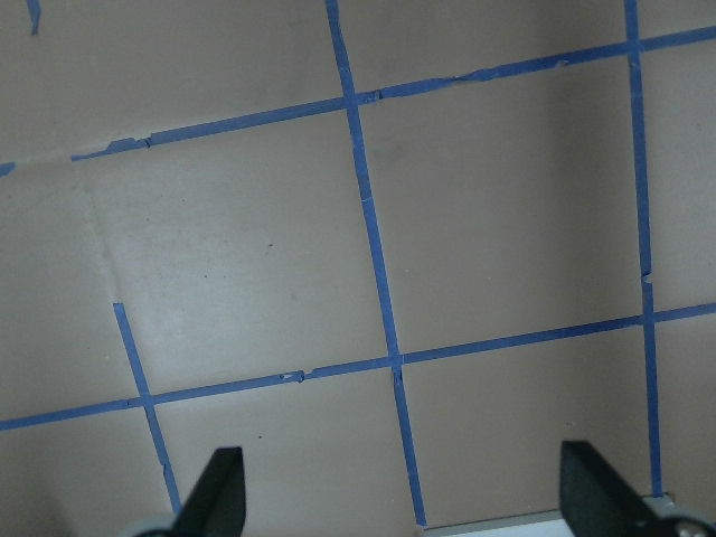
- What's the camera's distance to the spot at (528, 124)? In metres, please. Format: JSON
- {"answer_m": 0.445}
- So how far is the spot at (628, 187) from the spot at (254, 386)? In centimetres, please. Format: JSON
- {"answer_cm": 38.9}
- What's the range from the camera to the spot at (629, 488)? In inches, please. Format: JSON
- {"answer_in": 4.6}
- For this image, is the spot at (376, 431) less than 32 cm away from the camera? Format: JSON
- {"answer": false}
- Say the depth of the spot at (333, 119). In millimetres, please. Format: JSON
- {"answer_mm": 447}
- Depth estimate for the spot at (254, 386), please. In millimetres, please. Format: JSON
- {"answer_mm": 506}
